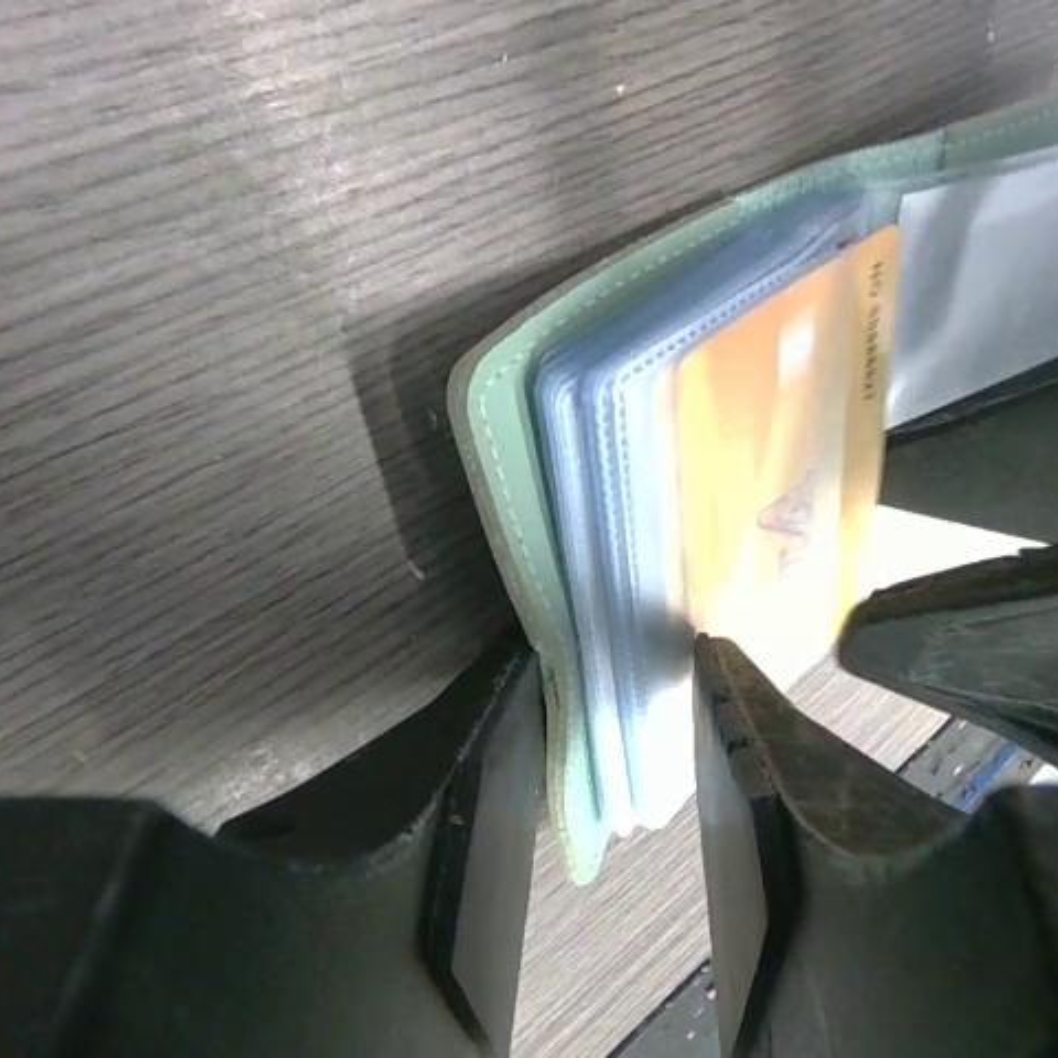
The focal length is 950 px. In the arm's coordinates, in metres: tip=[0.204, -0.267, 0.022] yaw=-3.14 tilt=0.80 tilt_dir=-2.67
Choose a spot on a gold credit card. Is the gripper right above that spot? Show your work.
Gold credit card: at (783, 380)
Going straight down, the gripper lands at: (609, 649)
Offset right in the picture ≈ 0.028 m
Offset up in the picture ≈ 0.039 m
Picture right, in the arm's axes = (cos(yaw), sin(yaw)) = (cos(-3.14), sin(-3.14)) = (-1.000, -0.002)
Picture up, in the arm's axes = (-sin(yaw), cos(yaw)) = (0.002, -1.000)
Move = offset right · picture right + offset up · picture up = 0.028 · (-1.000, -0.002) + 0.039 · (0.002, -1.000) = (-0.028, -0.039) m
Goal = tip + move = (0.204, -0.267) + (-0.028, -0.039) = (0.176, -0.306) m
Length of the move = √((-0.028)² + (-0.039)²) = 0.048 m
Lined up (within 0.02 m)? 0.048 ≥ 0.02, so no
